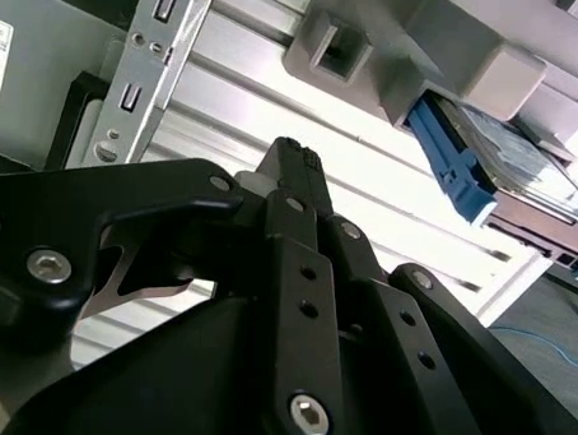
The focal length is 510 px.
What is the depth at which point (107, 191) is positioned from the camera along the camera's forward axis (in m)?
0.09

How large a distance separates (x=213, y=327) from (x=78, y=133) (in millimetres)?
147

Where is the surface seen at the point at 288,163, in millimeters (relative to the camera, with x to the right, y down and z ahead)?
(0, -16, 150)

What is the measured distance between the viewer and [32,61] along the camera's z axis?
0.19 meters

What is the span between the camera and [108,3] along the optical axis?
20.4cm

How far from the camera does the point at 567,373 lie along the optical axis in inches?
69.85

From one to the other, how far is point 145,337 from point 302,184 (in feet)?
0.25

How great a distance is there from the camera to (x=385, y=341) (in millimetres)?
90

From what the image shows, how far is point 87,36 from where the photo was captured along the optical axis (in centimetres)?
18.8

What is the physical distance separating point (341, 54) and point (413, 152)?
0.11m

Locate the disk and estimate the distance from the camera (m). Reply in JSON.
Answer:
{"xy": [509, 174], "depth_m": 0.257}

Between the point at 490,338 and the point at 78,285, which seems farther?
the point at 490,338

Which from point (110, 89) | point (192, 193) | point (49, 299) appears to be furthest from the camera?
point (110, 89)

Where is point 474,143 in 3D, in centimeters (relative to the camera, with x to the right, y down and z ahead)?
(9.8, -3.9, 27.3)

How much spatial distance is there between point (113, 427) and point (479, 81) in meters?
0.20

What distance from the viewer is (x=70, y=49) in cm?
19.1

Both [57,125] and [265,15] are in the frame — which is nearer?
[57,125]

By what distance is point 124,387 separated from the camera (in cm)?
6.4
